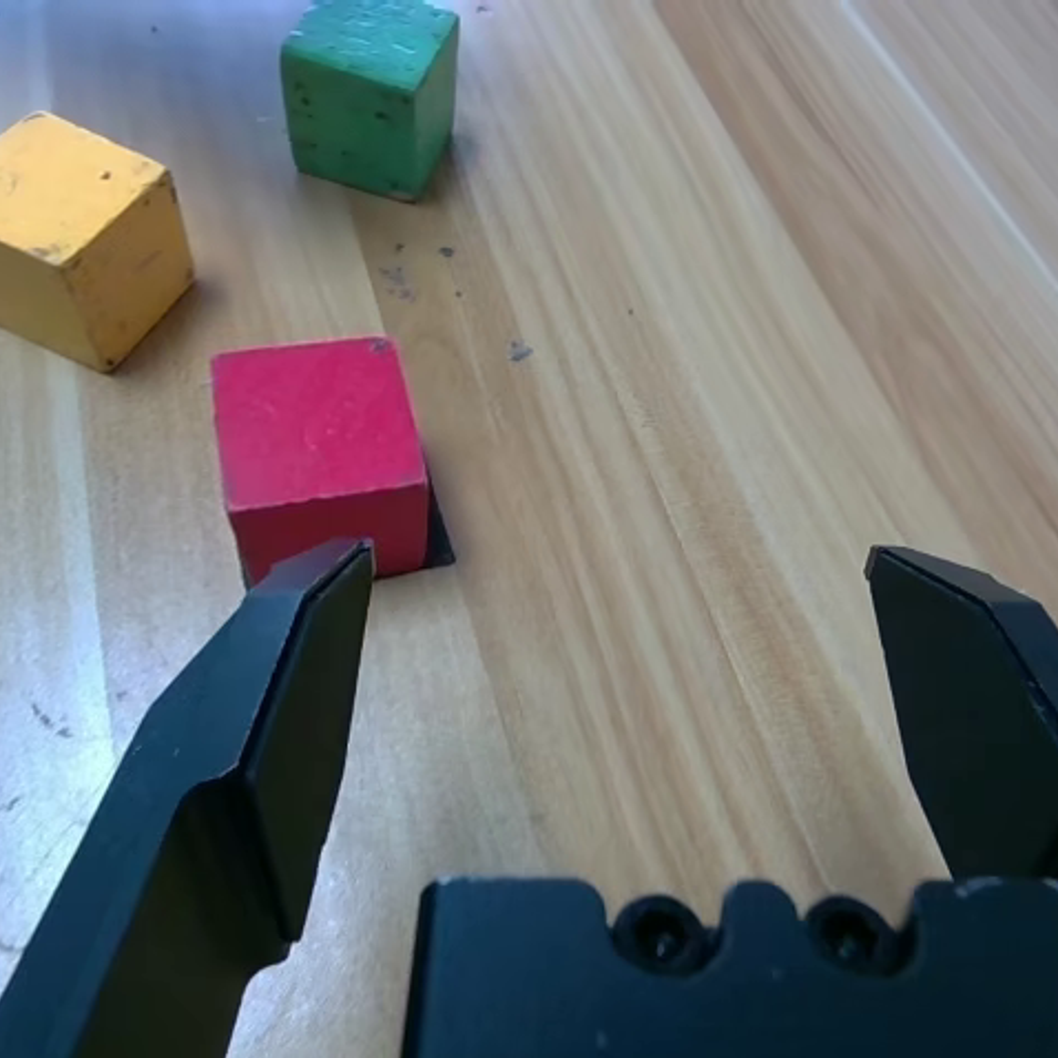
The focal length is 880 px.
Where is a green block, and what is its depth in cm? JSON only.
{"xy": [366, 65], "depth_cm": 23.6}
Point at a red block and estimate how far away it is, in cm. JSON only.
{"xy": [317, 430], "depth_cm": 17.9}
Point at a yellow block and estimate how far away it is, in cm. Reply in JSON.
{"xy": [60, 233], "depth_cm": 19.6}
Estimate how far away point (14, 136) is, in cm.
20.7
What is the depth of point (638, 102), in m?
0.310
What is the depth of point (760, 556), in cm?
22.5
